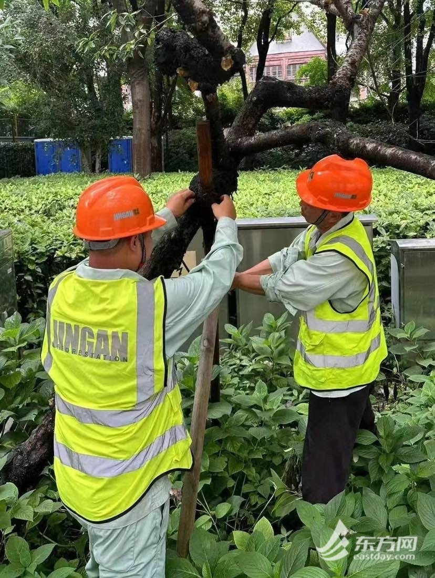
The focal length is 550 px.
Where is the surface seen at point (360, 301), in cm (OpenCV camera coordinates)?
(67, 6, 257)

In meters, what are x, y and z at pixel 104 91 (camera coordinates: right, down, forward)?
(-3.27, -5.70, 15.84)

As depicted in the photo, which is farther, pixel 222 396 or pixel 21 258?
pixel 21 258

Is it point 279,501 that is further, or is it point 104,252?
point 279,501

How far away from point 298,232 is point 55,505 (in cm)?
310

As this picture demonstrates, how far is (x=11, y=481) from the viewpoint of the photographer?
2754 millimetres

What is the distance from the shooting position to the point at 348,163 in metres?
2.56

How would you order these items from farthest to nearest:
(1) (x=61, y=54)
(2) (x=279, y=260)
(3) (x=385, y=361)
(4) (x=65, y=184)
1. (1) (x=61, y=54)
2. (4) (x=65, y=184)
3. (3) (x=385, y=361)
4. (2) (x=279, y=260)

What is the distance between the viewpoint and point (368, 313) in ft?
8.60

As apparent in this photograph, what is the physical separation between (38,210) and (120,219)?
5.81 m

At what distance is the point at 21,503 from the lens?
2.45m

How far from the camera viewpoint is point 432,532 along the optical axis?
2.10 m

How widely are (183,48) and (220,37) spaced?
0.14 metres

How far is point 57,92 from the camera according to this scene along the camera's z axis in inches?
610

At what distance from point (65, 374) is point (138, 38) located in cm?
232

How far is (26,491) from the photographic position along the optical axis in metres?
2.82

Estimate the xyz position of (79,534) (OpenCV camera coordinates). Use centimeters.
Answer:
(-73, 129, 289)

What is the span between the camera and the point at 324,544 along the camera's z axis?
201cm

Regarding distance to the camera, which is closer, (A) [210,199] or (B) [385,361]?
(A) [210,199]

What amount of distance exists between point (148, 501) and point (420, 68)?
72.2ft

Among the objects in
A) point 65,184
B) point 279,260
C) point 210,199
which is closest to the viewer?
point 210,199

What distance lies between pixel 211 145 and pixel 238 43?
68.4 ft

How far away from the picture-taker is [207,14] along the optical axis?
199cm
